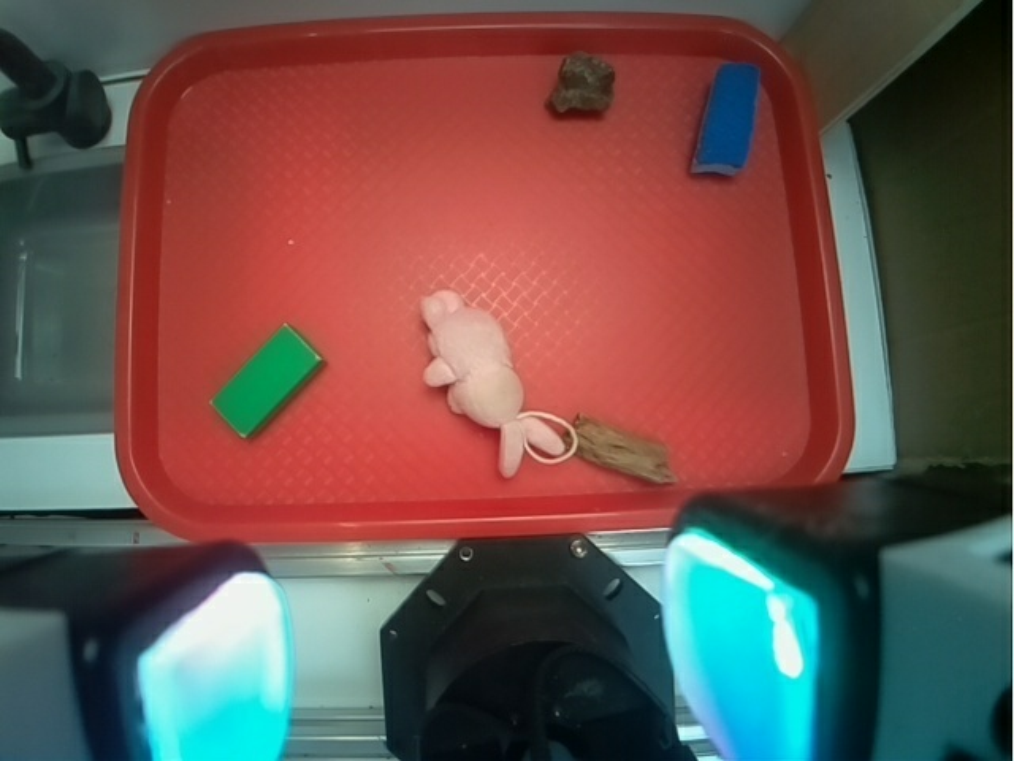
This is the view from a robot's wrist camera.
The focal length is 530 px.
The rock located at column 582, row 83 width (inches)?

My estimate is 1.4 inches.

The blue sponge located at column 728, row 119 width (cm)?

Roughly 3.0 centimetres.

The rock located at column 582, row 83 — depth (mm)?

The depth is 299 millimetres.

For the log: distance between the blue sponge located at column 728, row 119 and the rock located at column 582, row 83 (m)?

The distance is about 0.088 metres.

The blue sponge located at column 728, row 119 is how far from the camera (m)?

The depth is 0.296 metres.

